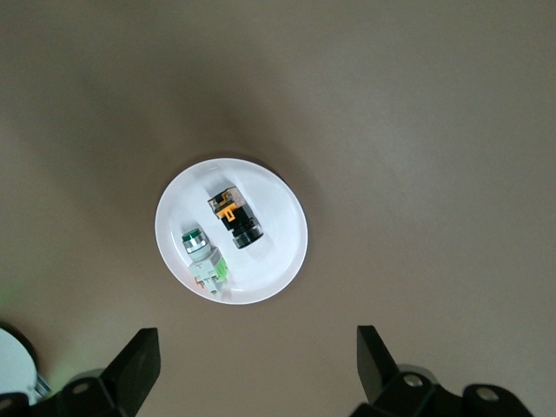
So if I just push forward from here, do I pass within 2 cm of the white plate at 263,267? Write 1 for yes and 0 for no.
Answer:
0
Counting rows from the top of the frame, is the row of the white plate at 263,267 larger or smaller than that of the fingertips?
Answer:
smaller
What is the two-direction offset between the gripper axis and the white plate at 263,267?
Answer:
left: 0.7 cm, then down: 4.1 cm
